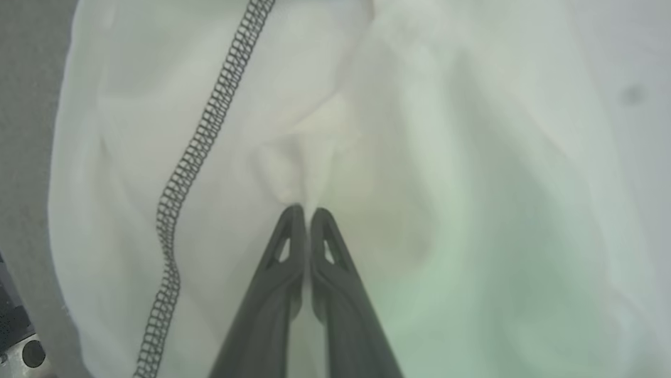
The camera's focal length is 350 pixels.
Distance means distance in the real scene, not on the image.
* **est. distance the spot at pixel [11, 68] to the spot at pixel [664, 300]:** 0.242 m.
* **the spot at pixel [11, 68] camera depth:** 0.122 m.
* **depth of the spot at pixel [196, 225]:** 0.110 m.
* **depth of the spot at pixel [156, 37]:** 0.105 m.
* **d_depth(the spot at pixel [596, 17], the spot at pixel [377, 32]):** 0.020 m.
